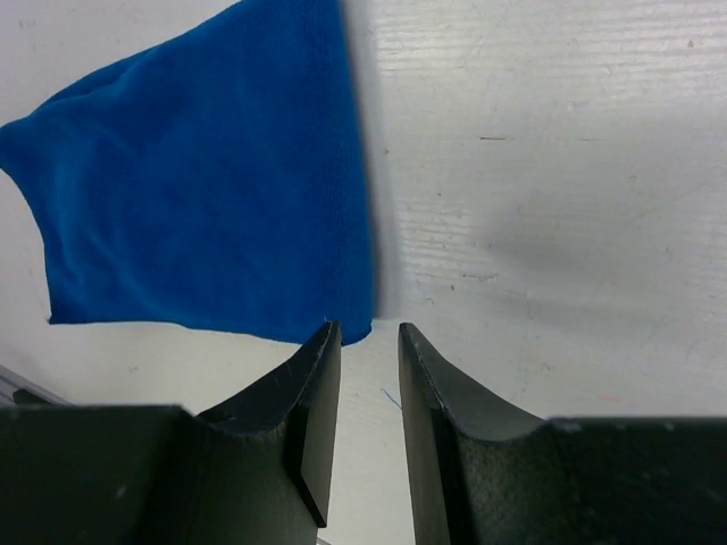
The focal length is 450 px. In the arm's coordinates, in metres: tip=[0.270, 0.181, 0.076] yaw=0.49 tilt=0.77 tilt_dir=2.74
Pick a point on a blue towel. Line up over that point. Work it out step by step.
Blue towel: at (190, 178)
Spot straight below the gripper: (446, 281)
Gap right in the picture ≈ -0.151 m
Gap up in the picture ≈ 0.041 m
Picture right, in the arm's axes = (cos(yaw), sin(yaw)) = (cos(0.49), sin(0.49)) = (0.882, 0.471)
Picture up, in the arm's axes = (-sin(yaw), cos(yaw)) = (-0.471, 0.882)
Move = gap right * picture right + gap up * picture up = -0.151 * (0.882, 0.471) + 0.041 * (-0.471, 0.882) = (-0.152, -0.035) m
New position = tip + move = (0.270, 0.181) + (-0.152, -0.035) = (0.118, 0.146) m
Length of the move = sqrt((-0.152)^2 + (-0.035)^2) = 0.156 m
Lined up before moving (within 0.02 m)? 0.156 >= 0.02, so no
